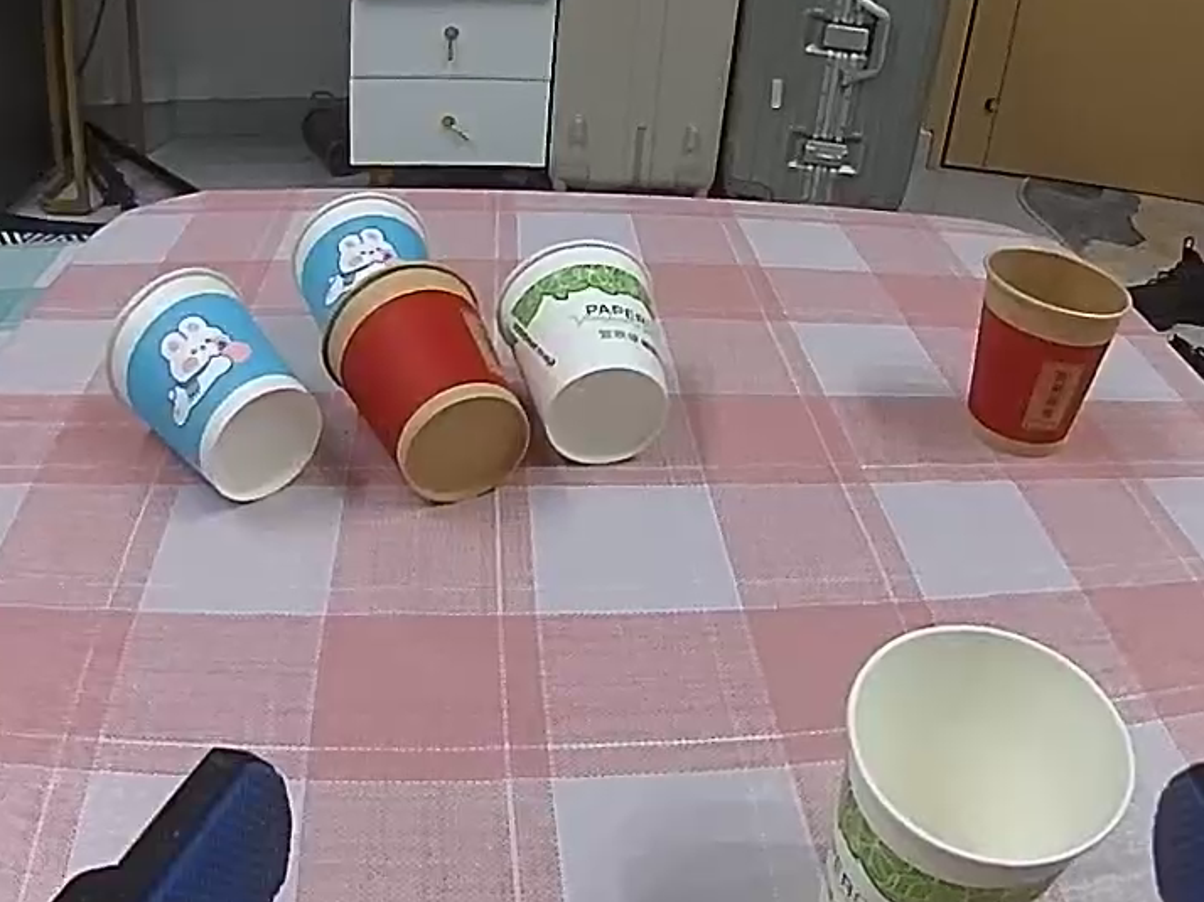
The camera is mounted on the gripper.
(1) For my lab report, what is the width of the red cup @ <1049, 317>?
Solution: About 6.0 centimeters.
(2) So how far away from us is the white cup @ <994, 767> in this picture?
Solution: Around 27.3 centimeters.
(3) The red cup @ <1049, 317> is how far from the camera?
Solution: 45.5 centimeters from the camera.
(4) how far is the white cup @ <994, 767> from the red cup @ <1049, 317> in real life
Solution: The distance is about 24.8 centimeters.
